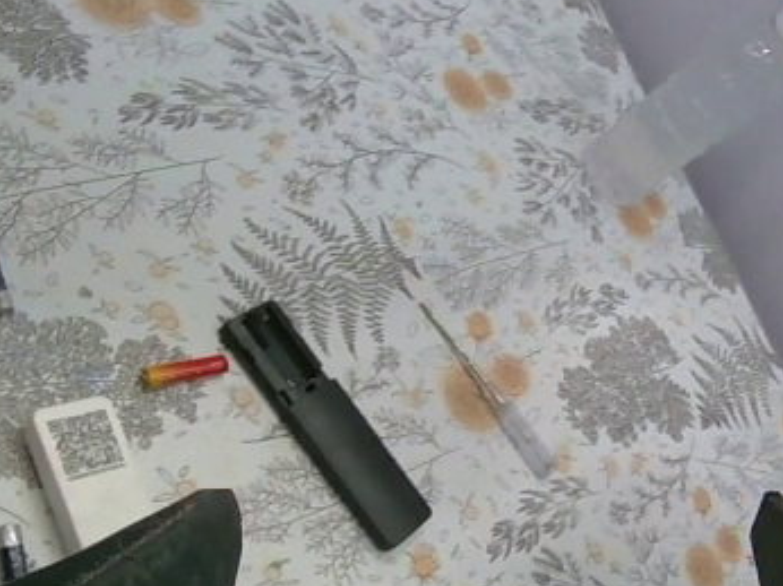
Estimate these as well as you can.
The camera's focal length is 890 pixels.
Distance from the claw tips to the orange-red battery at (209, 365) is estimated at 33.8 centimeters.
